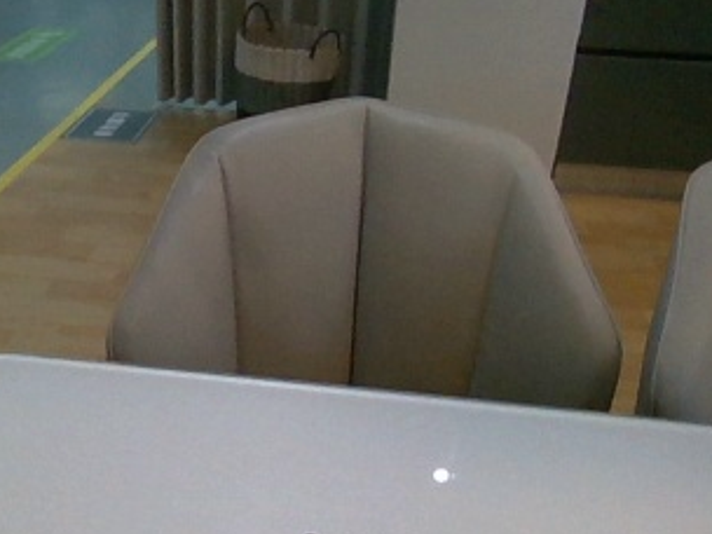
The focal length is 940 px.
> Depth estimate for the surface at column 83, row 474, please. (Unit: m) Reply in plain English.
Approximately 0.662 m.
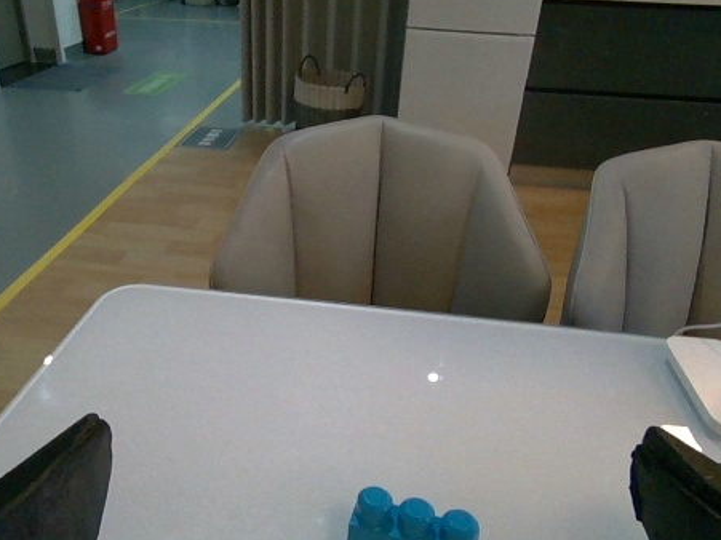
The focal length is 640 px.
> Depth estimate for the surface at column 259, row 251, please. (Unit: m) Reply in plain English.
Approximately 0.901 m.
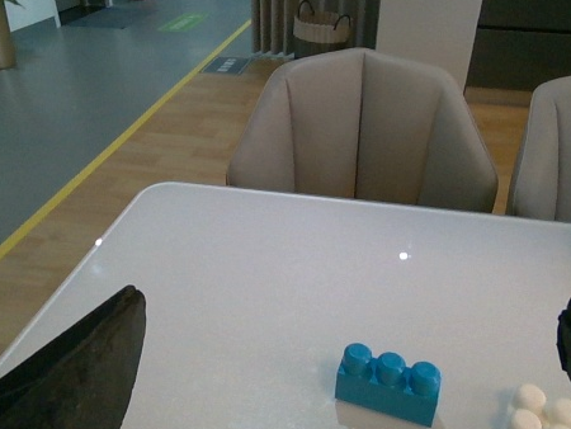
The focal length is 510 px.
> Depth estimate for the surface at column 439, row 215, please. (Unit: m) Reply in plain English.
Approximately 0.796 m.
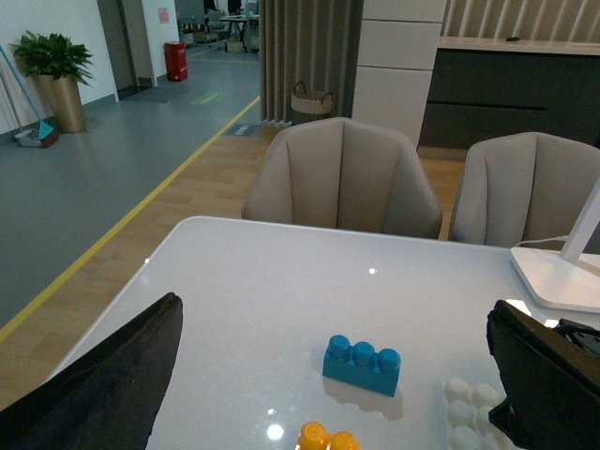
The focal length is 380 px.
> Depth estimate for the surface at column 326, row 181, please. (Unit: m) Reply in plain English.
Approximately 0.905 m.
